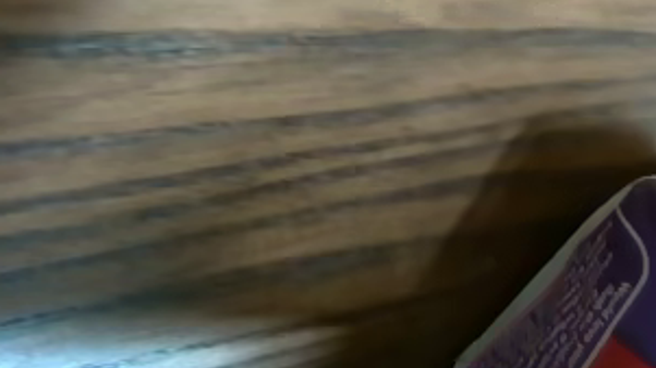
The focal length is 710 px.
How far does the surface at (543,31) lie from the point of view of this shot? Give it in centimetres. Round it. 9 centimetres
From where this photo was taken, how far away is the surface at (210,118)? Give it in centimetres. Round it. 7 centimetres
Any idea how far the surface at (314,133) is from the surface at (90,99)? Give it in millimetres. 24 millimetres
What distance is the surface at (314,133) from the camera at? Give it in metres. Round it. 0.08 metres
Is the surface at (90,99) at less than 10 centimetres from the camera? yes
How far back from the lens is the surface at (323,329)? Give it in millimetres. 100 millimetres
